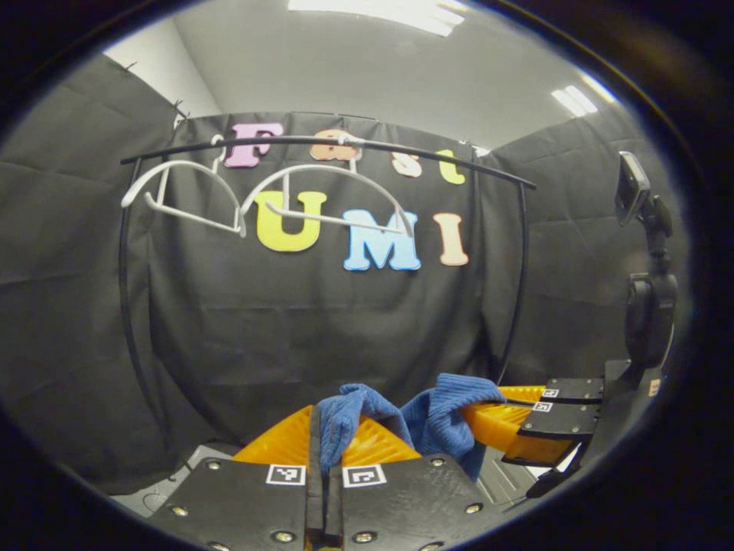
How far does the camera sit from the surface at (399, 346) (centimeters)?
Around 104.4 centimeters
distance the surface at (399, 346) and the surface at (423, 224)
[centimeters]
Around 64.6 centimeters
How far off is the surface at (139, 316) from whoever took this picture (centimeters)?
Around 66.5 centimeters
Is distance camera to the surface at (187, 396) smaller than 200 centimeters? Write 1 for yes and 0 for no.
1
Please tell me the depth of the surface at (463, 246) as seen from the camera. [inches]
Around 45.3 inches
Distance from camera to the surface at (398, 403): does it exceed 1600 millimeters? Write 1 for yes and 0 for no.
0
